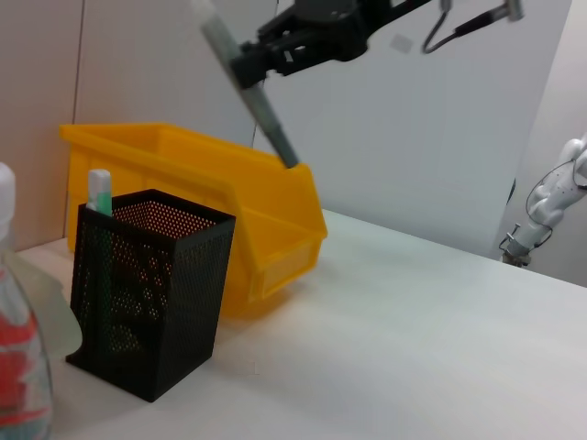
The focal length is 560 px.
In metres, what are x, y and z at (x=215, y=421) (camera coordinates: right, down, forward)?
(-0.044, 0.123, 0.346)

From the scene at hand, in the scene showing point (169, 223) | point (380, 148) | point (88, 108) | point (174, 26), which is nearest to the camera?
point (169, 223)

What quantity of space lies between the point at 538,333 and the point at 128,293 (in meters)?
0.428

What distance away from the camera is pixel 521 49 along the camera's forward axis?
0.768 metres

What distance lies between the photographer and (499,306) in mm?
622

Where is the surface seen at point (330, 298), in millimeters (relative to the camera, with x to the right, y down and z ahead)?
(43, 76, 554)

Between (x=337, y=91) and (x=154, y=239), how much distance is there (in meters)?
0.596

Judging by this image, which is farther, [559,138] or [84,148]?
[559,138]

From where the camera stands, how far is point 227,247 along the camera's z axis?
14.75 inches

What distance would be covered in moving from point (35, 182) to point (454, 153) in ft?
1.879

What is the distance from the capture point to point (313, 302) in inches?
21.14

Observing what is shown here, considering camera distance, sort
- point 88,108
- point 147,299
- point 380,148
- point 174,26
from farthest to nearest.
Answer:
point 380,148, point 174,26, point 88,108, point 147,299

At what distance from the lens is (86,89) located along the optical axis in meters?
0.534

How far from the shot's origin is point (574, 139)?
84.22 inches

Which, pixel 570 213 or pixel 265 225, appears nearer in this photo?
pixel 265 225

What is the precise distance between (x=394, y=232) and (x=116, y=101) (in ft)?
1.444

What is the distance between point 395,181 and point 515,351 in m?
0.387

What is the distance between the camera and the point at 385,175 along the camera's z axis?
863mm

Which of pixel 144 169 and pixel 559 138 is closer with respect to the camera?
pixel 144 169

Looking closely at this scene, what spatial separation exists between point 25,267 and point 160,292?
0.321 feet

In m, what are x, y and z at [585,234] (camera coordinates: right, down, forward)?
(1.175, 0.047, 2.224)

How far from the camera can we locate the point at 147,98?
24.55 inches

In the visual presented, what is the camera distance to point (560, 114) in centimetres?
229.9
